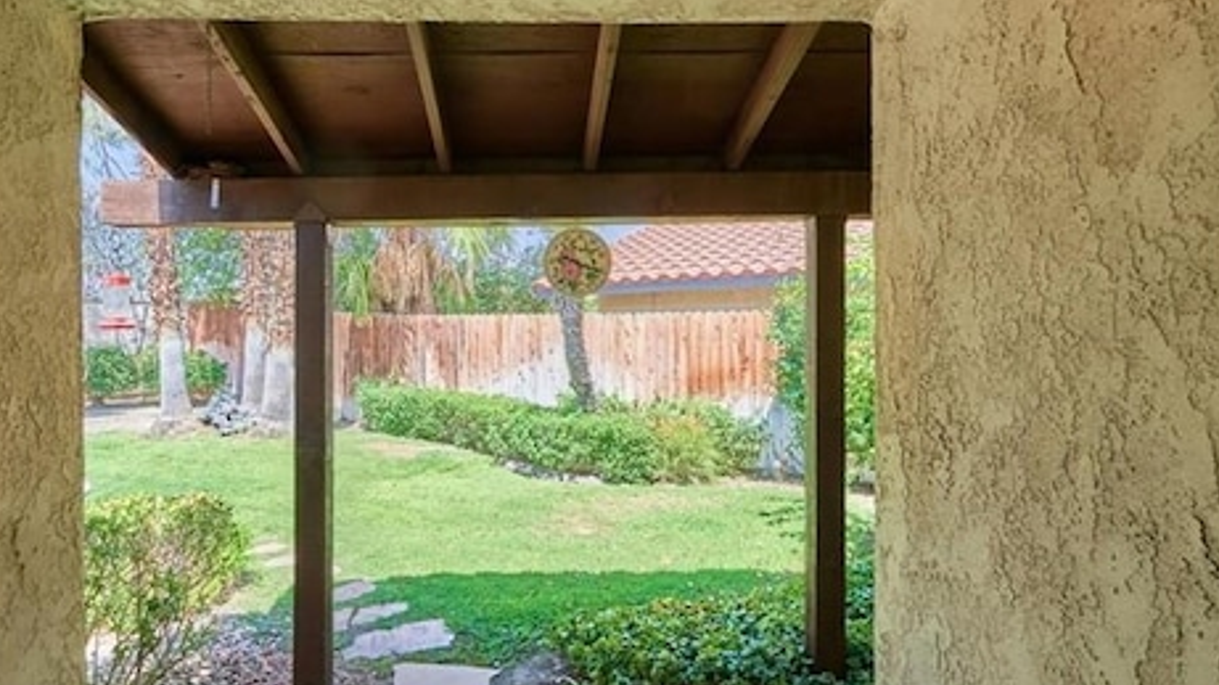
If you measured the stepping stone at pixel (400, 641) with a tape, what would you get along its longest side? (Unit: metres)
0.52
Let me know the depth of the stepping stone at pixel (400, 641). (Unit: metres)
4.71
